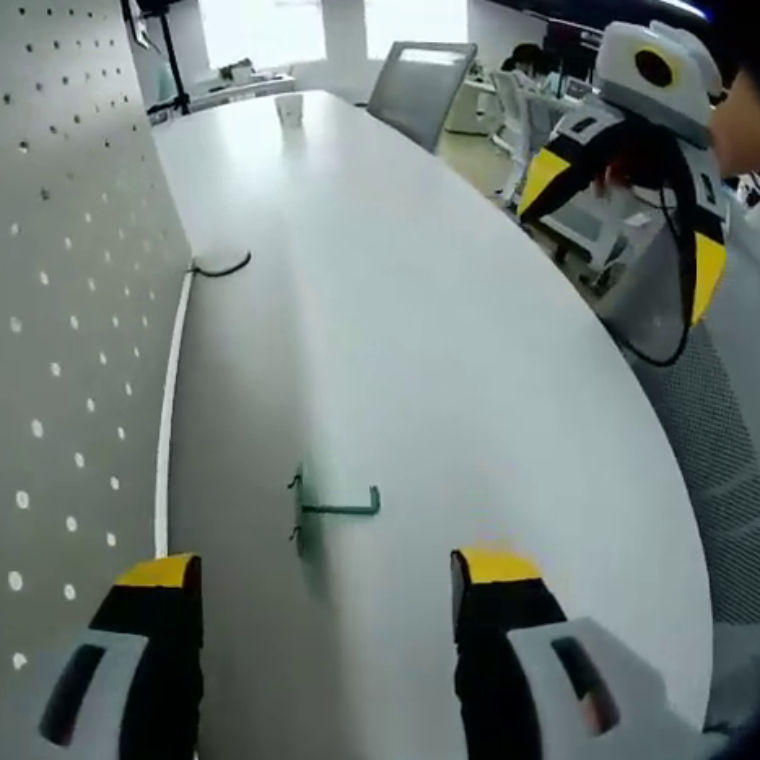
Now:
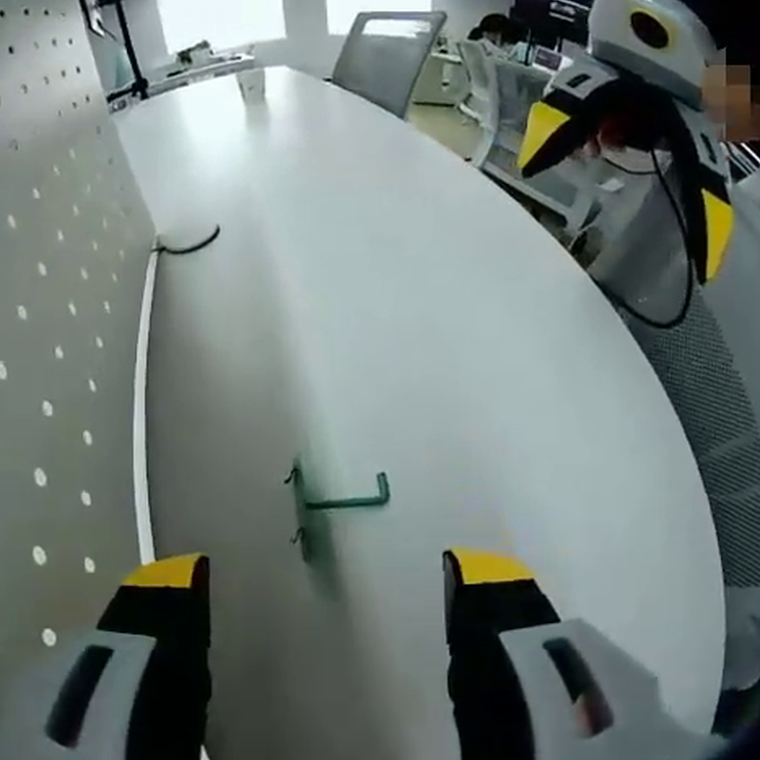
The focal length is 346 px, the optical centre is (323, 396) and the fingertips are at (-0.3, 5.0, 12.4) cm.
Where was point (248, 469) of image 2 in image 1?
[255, 478]
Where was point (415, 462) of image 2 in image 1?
[410, 476]
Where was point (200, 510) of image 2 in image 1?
[211, 527]
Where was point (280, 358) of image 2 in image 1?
[294, 373]
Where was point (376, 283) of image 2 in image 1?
[390, 313]
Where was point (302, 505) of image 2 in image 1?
[300, 507]
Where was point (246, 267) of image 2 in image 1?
[274, 294]
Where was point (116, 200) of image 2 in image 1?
[150, 217]
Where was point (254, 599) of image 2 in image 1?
[246, 602]
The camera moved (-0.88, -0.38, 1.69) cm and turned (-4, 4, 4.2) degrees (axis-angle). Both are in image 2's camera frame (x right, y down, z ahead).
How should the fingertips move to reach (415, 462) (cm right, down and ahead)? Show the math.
In image 1: (410, 476)
Lens distortion: small
Without the rotation = (410, 476) rotated by (4, -4, -4.2) degrees = (388, 444)
Parallax in x = 388 − 415 = -27 px
Pixels from centre = 388 − 323 = 65 px
Depth = (focal length × move right − pixels from centre × move ahead) ÷ parallax = (346 × (-0.88) − 65 × 1.69) ÷ (-27) = (-304.48 − 109.85) ÷ (-27) = -414.33 ÷ (-27) = 15.3 cm
Right of the camera ≈ 4.2 cm
Down from the camera ≈ 3.1 cm
From the fingertips = (right, down, depth) − fingertips = (4.2, 3.1, 15.3) − (-0.3, 5.0, 12.4) = (4.5, -1.9, 2.9) cm
Is that point where the fingertips would close? no
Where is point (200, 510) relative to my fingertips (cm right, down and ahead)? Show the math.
In image 1: (211, 527)
Lens distortion: too large to triangulate
Estimated depth ≈ 15.1 cm
Right of the camera ≈ -5.8 cm
Down from the camera ≈ 5.4 cm
From the fingertips = (right, down, depth) − fingertips = (-5.8, 5.4, 15.1) − (-0.3, 5.0, 12.4) = (-5.5, 0.4, 2.7) cm
Is that point where the fingertips would close? no
